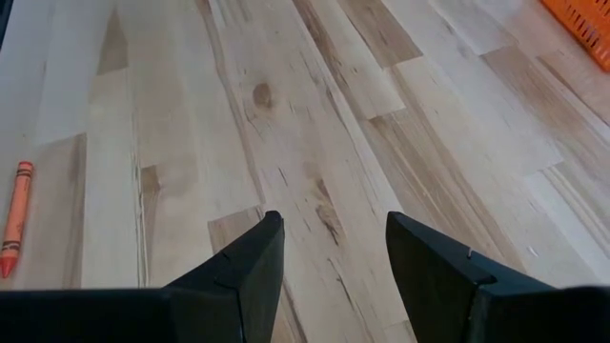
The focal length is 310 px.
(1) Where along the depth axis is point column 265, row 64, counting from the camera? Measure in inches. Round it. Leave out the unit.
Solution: 12
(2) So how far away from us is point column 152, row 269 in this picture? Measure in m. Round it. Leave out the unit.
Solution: 0.20
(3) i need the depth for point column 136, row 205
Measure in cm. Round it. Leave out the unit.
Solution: 23
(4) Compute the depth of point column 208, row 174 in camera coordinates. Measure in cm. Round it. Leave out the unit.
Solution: 24
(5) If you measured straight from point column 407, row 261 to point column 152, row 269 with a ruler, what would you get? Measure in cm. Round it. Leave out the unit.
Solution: 18
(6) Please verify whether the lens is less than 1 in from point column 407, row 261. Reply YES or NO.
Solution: NO.
